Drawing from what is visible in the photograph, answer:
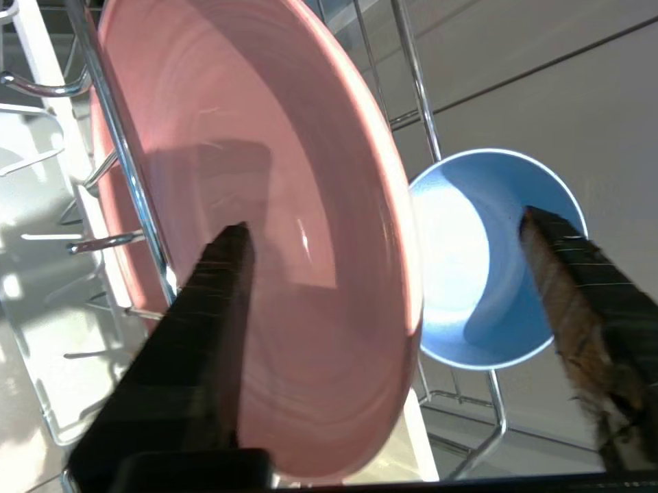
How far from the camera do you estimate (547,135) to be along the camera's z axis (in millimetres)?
327

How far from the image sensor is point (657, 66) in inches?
10.18

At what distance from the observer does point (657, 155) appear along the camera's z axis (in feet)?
0.889

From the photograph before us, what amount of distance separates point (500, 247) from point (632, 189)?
10.9cm

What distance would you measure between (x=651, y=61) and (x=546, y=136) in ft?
0.266

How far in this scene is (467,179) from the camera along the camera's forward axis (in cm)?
25.5

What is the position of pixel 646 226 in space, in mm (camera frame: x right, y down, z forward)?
(214, -14, 287)

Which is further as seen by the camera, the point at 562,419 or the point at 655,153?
the point at 562,419

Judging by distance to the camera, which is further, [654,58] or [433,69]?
[433,69]

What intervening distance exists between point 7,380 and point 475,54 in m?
0.695

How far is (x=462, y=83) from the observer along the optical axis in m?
0.376

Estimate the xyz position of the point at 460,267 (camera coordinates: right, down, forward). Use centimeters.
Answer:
(8.2, 1.3, 27.5)

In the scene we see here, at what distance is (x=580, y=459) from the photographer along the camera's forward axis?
374 millimetres

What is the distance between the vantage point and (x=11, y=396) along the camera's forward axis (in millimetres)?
622

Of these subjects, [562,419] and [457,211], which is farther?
[562,419]

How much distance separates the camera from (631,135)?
281mm

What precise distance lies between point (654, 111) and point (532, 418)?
289 millimetres

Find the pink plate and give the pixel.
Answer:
(260,226)
